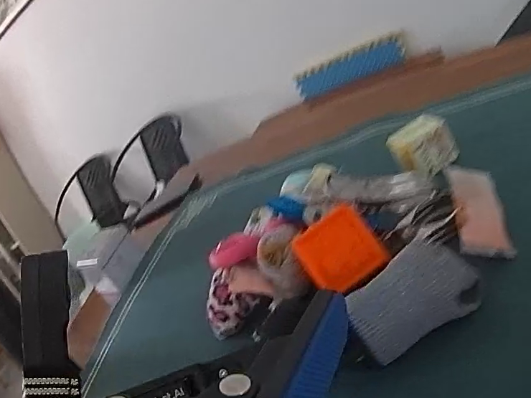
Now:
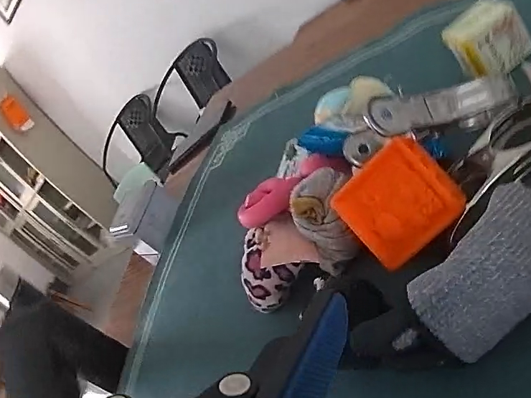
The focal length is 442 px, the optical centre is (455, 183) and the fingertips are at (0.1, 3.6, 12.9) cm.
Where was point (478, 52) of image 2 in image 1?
[413, 155]
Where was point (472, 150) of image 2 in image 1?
[398, 225]
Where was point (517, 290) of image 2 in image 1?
[416, 309]
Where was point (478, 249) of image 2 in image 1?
[391, 278]
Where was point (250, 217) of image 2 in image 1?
[220, 260]
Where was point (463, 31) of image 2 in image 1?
[403, 139]
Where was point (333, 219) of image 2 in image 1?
[290, 261]
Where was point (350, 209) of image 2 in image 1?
[306, 251]
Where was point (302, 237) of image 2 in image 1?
[262, 276]
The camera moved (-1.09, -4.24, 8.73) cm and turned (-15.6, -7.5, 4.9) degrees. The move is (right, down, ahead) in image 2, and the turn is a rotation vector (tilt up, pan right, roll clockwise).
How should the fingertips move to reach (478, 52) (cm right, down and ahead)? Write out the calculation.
Match in image 1: (413, 155)
Lens distortion: too large to triangulate
Estimated depth: about 32.8 cm
Right of the camera: about 1.8 cm
Down from the camera: about -10.0 cm
From the fingertips = (right, down, depth) - fingertips = (1.8, -10.0, 32.8) - (0.1, 3.6, 12.9) = (1.7, -13.6, 19.9) cm
Would closing now pinch that exact spot? no
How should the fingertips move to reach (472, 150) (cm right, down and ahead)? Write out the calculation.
Match in image 1: (398, 225)
Lens distortion: small
With the camera's turn undone = (398, 225) rotated by (15.6, 7.5, -4.9) degrees = (455, 106)
Shift in y = 106 - 150 = -44 px
Pixels from centre = 106 - 183 = -77 px
Depth = (focal length * move down - pixels from centre * move ahead) / shift = (442 * (-4.24) - (-77) * 8.73) / (-44) = (-1874.08 - (-672.21)) / (-44) = -1201.87 / (-44) = 27.3 cm
Right of the camera = (x - centre x) * depth / focal length = (472 - 455) * 27.3 / 442 = 1.1 cm
Down from the camera = (y - centre y) * depth / focal length = (150 - 183) * 27.3 / 442 = -2.0 cm
From the fingertips = (right, down, depth) - fingertips = (1.1, -2.0, 27.3) - (0.1, 3.6, 12.9) = (1.0, -5.6, 14.4) cm
Would closing now pinch that exact spot? no
